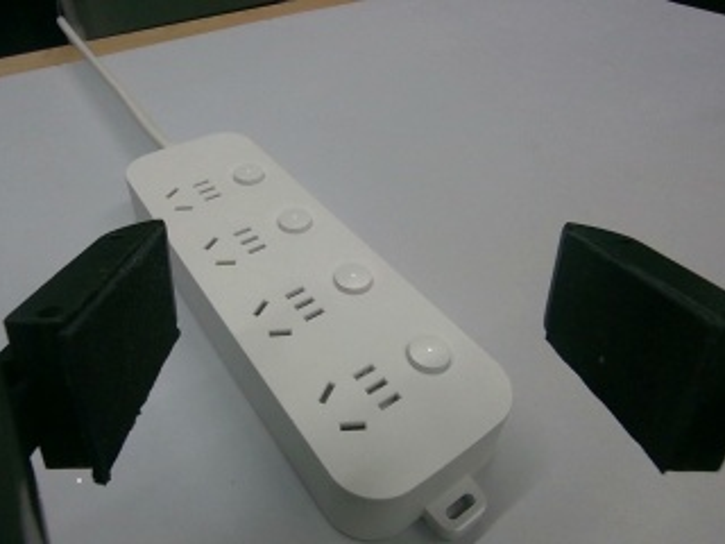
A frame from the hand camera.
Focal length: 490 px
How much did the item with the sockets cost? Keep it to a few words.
Can't tell from the photo.
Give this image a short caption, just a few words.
Power strip between black gripper fingers
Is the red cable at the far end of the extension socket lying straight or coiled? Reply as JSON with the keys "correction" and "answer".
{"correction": "The cable is white, not red.", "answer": "It runs fairly straight, not coiled."}
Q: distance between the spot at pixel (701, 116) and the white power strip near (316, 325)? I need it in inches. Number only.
14.2
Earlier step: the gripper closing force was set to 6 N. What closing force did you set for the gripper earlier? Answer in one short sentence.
The closing force was set to 6 N.
